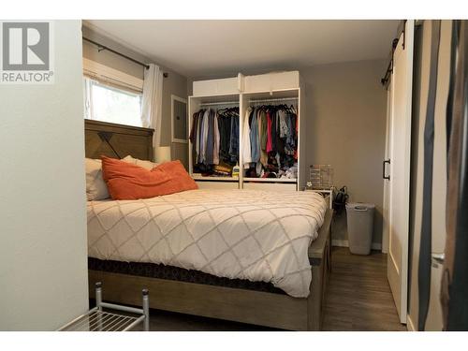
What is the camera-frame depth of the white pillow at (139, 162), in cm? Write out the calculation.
Opposite edges: (123, 157), (155, 166)
Physical size across the view ≈ 33.2 cm
Apparent size = √((155 - 123)² + (166 - 157)²) = 33 px
Focal length ≈ 300 px
Distance from the camera = focal length · physical size / apparent size = 300 · 33.2 / 33 = 301.8 cm
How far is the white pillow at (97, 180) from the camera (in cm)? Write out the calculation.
Opposite edges: (94, 158), (98, 200)
Physical size across the view ≈ 33.9 cm
Apparent size = √((98 - 94)² + (200 - 158)²) = 42 px
Distance from the camera = focal length · physical size / apparent size = 300 · 33.9 / 42 = 242.1 cm
